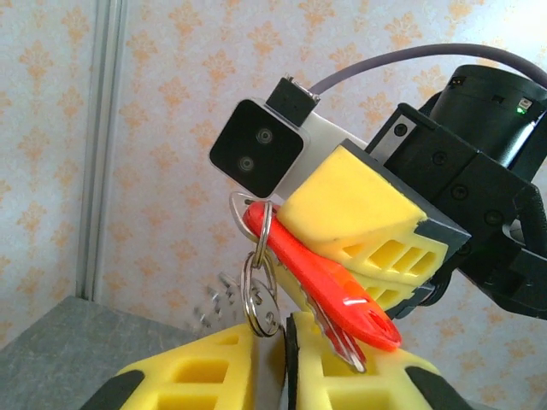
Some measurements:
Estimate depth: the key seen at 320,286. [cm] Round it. 7 cm
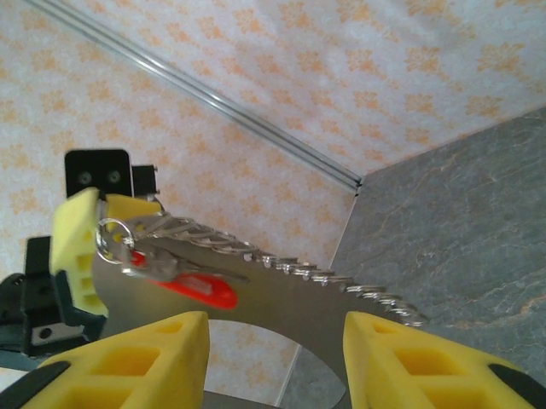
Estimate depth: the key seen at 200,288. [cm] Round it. 14 cm
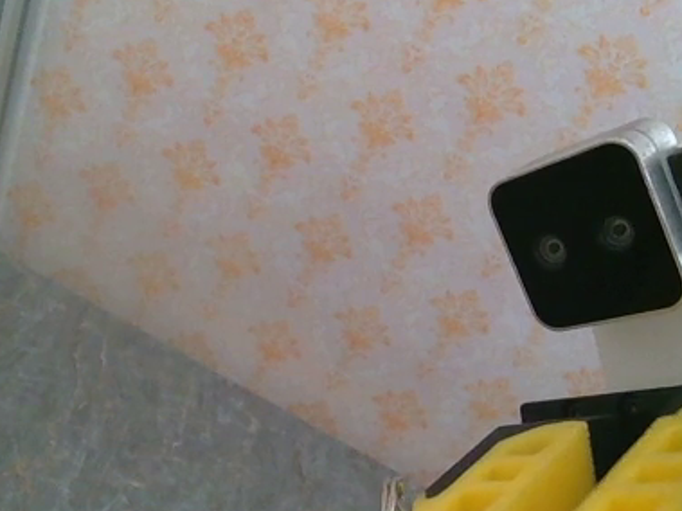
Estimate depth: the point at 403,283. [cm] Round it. 65 cm
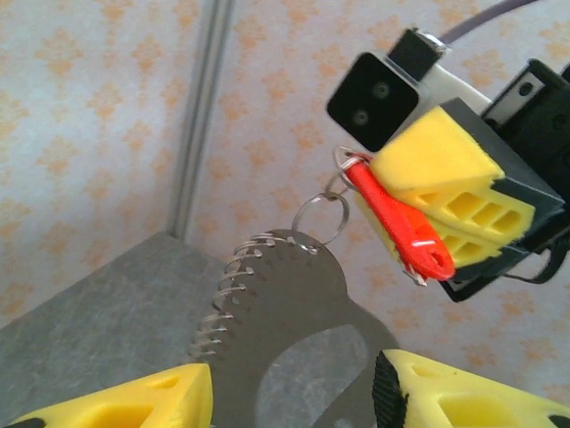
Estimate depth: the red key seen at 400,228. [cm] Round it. 12 cm
